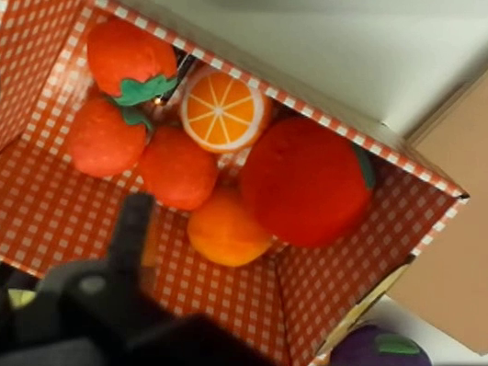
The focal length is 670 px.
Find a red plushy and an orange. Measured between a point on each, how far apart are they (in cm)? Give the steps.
Red plushy: pixel (307, 177), depth ≈ 39.0 cm
Orange: pixel (225, 108), depth ≈ 40.7 cm
Gap in the image plane ≈ 6.2 cm
Depth gap = 40.7 - 39.0 = 1.7 cm
Straight-line distance = √(gap in the image plane² + depth gap²) = √(6.2² + 1.7²) = 6.4 cm
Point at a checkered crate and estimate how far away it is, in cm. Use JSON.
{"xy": [13, 203], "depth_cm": 43.3}
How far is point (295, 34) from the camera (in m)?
0.43
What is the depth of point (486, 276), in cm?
48.7
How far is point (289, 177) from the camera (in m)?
0.39
